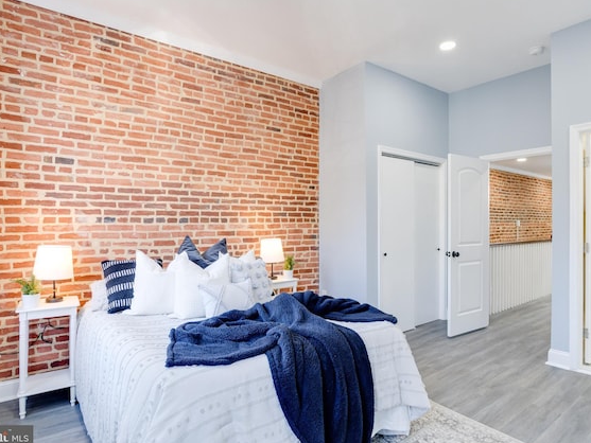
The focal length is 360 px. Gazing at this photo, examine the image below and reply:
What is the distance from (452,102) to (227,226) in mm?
3513

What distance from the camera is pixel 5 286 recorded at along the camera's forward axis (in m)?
2.75

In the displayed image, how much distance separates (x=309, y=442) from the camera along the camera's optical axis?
1.66 m

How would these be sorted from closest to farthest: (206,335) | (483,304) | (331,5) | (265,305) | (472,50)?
(206,335) < (265,305) < (331,5) < (472,50) < (483,304)

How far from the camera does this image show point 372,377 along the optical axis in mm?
2046

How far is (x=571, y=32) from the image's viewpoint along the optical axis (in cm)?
330

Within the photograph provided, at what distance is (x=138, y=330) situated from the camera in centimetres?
221

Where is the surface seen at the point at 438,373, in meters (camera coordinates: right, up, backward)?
(1.28, -1.36, -3.19)

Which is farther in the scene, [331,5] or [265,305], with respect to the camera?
[331,5]

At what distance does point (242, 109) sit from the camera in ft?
13.1

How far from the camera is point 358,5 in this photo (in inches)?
119

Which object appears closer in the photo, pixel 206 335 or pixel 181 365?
pixel 181 365

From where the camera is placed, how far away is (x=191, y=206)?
3.62 meters

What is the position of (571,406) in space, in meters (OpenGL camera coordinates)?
(2.00, -1.34, -2.59)

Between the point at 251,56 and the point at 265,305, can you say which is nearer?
the point at 265,305

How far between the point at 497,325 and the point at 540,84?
302cm

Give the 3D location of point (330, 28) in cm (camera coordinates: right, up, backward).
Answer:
(33, 180, -336)

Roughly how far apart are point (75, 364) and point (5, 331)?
61cm

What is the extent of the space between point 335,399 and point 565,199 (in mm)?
2952

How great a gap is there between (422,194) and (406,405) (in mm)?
3100

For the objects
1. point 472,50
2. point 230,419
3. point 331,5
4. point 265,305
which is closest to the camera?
point 230,419

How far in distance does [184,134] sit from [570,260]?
3.83 metres

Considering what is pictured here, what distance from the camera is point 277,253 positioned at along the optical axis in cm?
386
